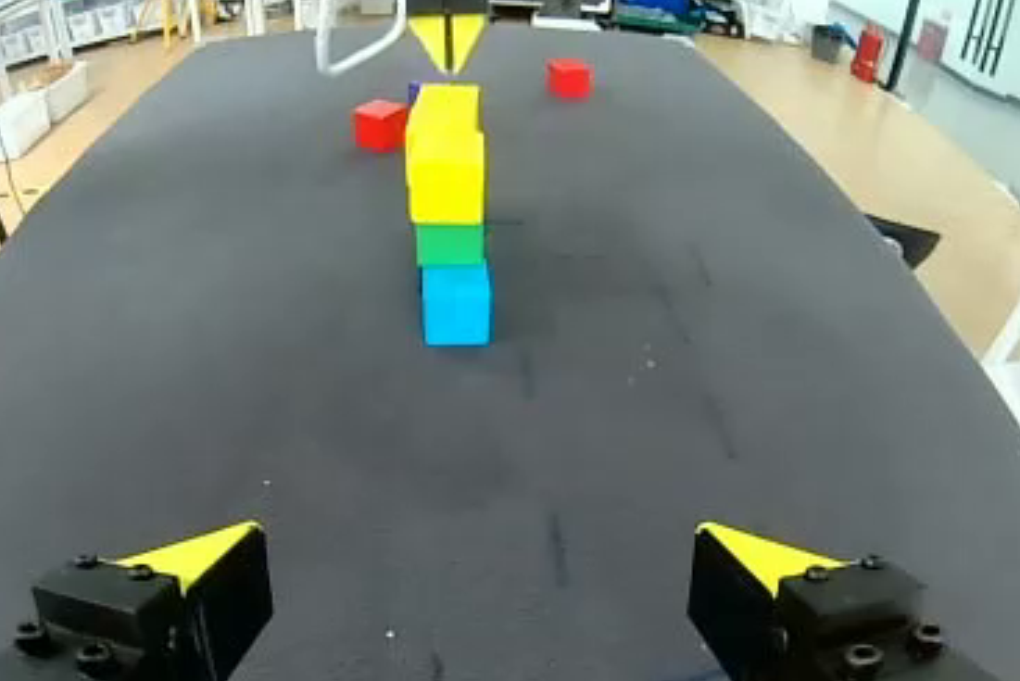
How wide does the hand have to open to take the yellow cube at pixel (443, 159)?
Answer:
30 millimeters.
